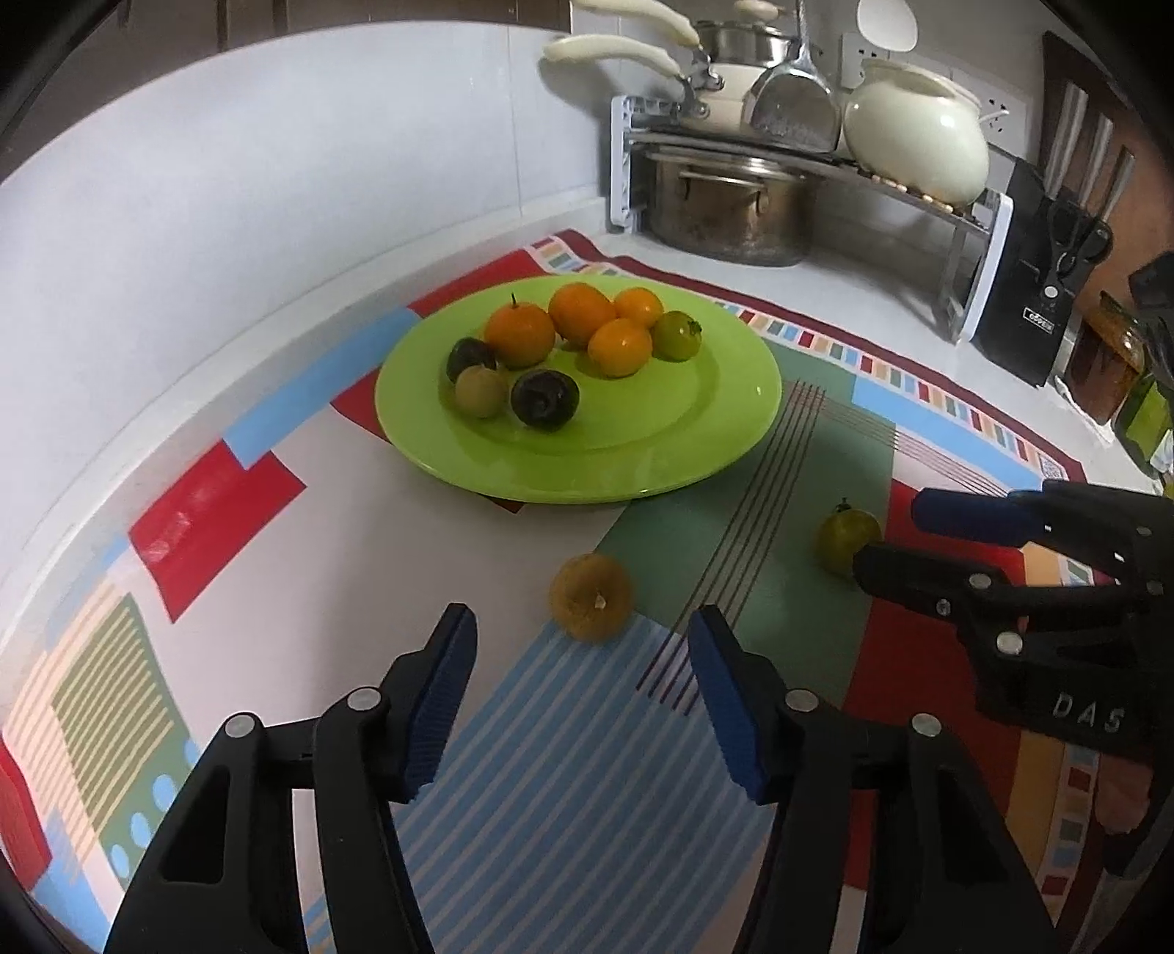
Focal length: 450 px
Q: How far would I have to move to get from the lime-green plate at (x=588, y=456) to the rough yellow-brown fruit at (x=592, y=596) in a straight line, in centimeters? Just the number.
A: 7.4
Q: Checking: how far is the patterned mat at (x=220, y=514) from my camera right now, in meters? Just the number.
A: 0.186
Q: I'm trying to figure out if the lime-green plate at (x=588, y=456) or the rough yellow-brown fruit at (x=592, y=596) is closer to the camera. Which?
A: rough yellow-brown fruit
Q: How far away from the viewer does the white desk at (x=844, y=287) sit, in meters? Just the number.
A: 0.379
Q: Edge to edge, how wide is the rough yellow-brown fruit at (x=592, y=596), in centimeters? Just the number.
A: 2.9
